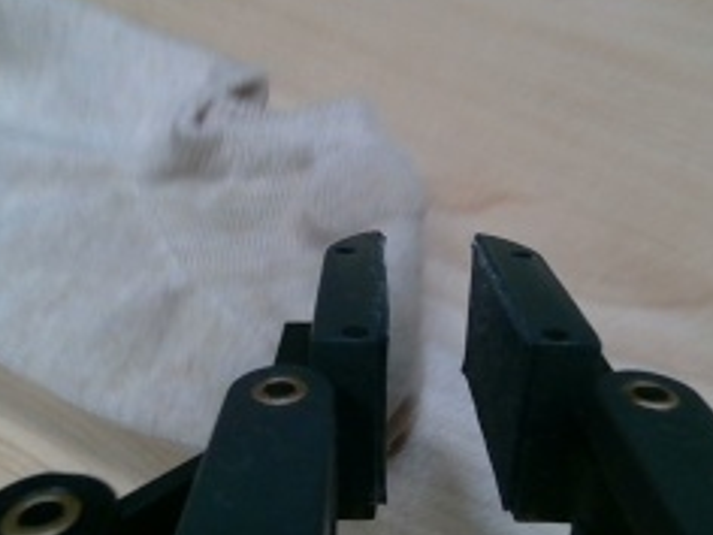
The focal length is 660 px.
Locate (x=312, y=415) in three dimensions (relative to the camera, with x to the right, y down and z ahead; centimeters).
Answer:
(-0.4, 1.5, 6.5)

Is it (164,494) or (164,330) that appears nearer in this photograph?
(164,494)

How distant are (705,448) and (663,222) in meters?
0.106

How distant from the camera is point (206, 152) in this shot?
5.50 inches

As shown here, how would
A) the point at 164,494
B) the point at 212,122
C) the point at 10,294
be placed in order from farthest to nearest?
the point at 212,122 > the point at 10,294 > the point at 164,494

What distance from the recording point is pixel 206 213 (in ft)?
0.440

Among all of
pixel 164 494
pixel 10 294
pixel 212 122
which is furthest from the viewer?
pixel 212 122

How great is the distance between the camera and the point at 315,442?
0.062m

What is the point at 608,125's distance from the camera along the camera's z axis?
0.173 m

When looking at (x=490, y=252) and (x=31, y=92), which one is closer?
(x=490, y=252)

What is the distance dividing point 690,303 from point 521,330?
0.276 feet

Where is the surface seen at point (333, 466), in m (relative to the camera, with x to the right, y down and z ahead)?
(-0.002, 0.019, 0.062)

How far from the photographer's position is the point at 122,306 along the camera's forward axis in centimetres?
11.6

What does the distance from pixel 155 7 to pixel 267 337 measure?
0.141 m

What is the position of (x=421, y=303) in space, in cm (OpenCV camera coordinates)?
(1.3, 0.7, 13.1)

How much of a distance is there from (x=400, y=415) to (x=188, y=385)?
1.65 inches

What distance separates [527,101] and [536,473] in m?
0.126

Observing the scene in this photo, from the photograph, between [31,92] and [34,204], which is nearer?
[34,204]

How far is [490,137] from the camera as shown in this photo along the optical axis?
170 mm

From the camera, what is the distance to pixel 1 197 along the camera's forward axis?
0.441 feet

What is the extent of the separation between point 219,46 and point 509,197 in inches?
3.84

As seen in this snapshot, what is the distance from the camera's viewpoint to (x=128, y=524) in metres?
0.062

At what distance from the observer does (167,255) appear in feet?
0.407
